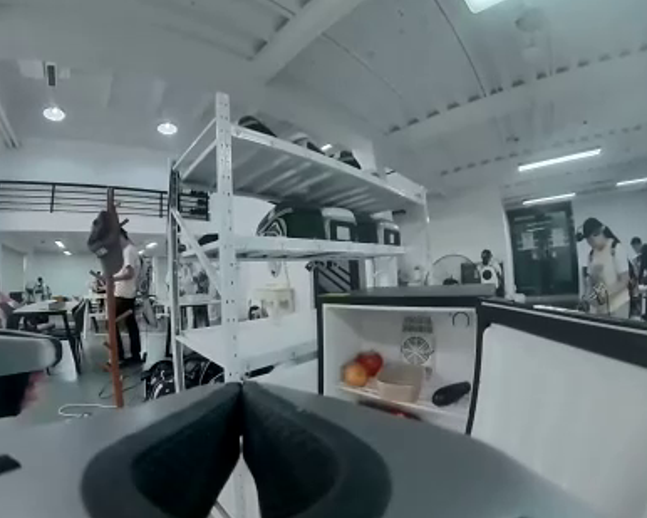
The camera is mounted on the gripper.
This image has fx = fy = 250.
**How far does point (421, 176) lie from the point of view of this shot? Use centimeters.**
Estimated at 421 cm.

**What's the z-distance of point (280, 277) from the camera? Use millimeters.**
Roughly 4963 mm.

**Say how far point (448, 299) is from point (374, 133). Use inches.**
Straight line: 116 in.

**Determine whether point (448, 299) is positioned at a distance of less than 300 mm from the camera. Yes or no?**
No.

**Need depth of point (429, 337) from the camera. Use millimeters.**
The depth is 721 mm.

